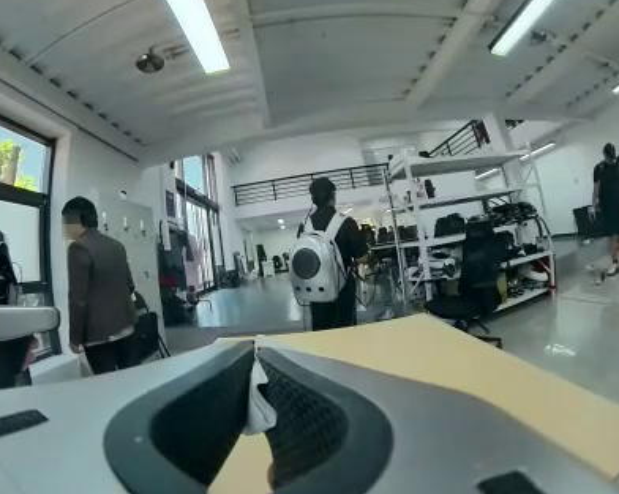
Which is closer to the camera if you compare point <267, 78> and point <172, 288>?
=> point <267, 78>
What is the Euclidean distance between point <286, 119> and point <267, 78> in m? Just the number.
=> 0.69
What's the spatial distance between point <172, 288> and point <153, 24> in m? Just the number.
=> 2.95
Determine the distance from point <141, 41> to point <196, 97>. Measure in m. Just the number.
=> 0.88
